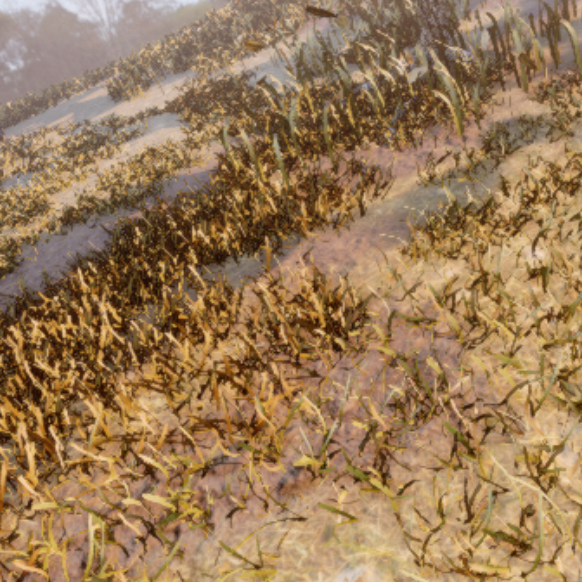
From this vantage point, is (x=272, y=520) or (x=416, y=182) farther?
(x=416, y=182)

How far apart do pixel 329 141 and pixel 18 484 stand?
6775mm

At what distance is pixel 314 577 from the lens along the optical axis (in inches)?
129

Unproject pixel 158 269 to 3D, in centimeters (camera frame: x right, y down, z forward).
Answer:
(-165, -30, 760)

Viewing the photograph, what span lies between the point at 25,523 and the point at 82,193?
10970mm

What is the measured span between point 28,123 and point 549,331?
118 feet

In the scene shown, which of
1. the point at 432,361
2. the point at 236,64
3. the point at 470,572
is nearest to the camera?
the point at 470,572

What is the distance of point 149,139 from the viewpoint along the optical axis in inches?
697

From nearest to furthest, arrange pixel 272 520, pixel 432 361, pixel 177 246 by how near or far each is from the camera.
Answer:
pixel 272 520 < pixel 432 361 < pixel 177 246

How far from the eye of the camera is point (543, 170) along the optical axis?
624cm

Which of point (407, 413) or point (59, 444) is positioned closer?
point (407, 413)

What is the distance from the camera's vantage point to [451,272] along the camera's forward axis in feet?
17.0

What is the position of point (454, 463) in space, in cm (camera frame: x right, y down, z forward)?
(105, 109, 344)

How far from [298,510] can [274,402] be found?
2.75ft

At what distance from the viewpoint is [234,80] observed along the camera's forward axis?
17.9m

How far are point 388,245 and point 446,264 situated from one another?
0.93 meters

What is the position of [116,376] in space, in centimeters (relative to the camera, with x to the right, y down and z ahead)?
(-155, 78, 551)

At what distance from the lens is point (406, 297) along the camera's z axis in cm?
514

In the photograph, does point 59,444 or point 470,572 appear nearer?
point 470,572

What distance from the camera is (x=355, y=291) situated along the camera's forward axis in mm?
5235

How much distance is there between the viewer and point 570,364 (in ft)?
12.0

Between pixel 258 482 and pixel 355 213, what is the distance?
162 inches

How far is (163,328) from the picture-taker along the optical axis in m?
6.33
